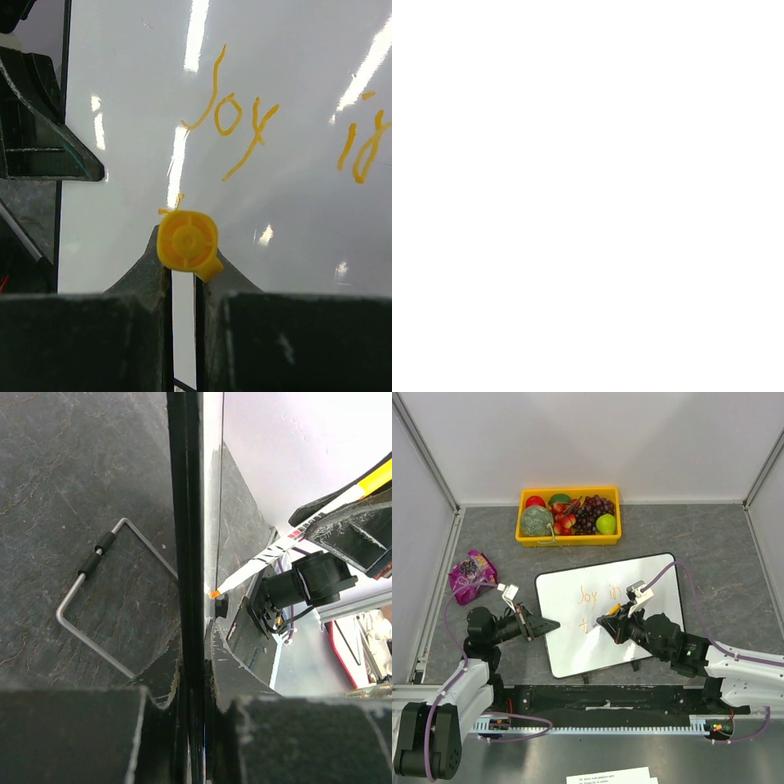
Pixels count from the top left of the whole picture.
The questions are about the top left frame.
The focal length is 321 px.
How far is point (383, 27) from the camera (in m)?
0.148
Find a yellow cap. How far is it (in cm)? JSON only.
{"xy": [187, 241], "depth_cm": 8.1}
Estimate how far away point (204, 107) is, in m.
0.197
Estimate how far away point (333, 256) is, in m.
0.177
